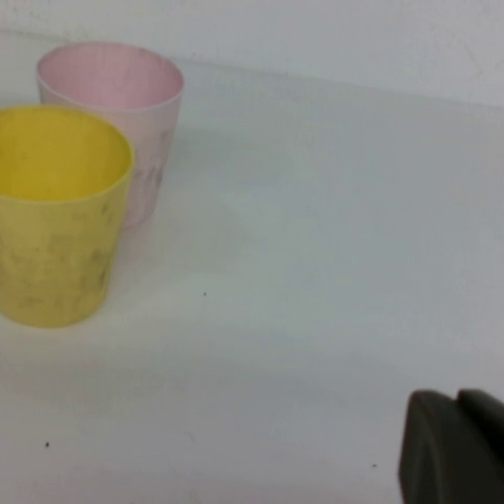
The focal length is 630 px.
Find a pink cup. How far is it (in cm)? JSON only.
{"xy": [122, 83], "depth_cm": 37.1}
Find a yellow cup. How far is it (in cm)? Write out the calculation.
Pixel: (43, 170)
Opposite edges: (28, 106), (83, 318)
Size in pixels = sqrt((83 - 28)^2 + (318 - 106)^2) = 219 px
Physical size: about 10.3 cm
Distance from the camera = focal length * physical size / size in pixels = 630 * 10.3 / 219 = 29.6 cm
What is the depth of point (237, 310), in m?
0.34
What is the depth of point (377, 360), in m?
0.32
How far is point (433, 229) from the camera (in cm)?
41.9
